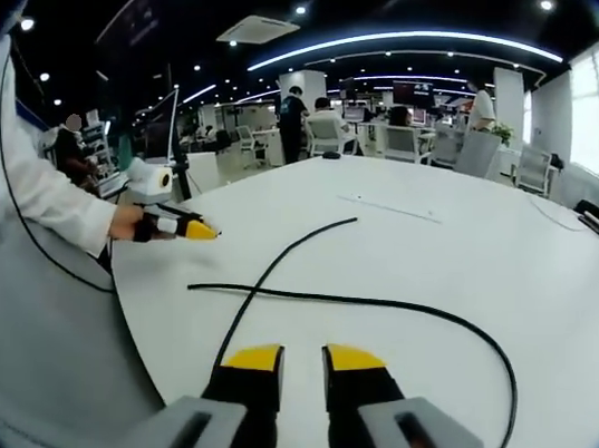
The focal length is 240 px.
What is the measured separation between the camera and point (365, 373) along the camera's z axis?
77 millimetres

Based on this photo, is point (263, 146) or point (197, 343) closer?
point (197, 343)

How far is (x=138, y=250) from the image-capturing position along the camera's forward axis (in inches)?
18.55

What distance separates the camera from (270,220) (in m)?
0.543

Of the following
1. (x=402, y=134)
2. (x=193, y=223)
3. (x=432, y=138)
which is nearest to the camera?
(x=193, y=223)

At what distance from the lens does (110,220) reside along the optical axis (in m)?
0.301

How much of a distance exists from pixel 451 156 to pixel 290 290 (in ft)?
9.908

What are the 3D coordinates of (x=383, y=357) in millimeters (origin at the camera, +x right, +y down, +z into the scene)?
(87, 138, 206)

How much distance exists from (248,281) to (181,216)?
152mm

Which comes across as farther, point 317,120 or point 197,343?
point 317,120

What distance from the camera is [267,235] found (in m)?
0.474

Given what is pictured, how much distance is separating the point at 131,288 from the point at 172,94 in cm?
62.6

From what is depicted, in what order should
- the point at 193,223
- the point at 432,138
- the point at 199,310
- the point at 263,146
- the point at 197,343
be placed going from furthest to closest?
the point at 263,146, the point at 432,138, the point at 193,223, the point at 199,310, the point at 197,343

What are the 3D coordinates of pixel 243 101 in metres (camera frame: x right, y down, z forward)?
(-1.532, -3.377, 5.738)

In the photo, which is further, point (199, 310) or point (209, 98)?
point (209, 98)

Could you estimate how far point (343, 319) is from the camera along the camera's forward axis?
0.262 m

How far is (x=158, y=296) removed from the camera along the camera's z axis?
0.319 meters

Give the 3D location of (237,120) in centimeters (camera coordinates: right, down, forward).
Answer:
(-169.0, -281.9, 581.3)

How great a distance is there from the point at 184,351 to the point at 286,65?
677.3cm

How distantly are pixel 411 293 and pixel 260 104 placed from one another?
21.806 ft

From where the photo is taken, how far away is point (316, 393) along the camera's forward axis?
17.8 centimetres

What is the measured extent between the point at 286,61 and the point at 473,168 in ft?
18.959

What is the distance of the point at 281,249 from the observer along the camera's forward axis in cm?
42.3
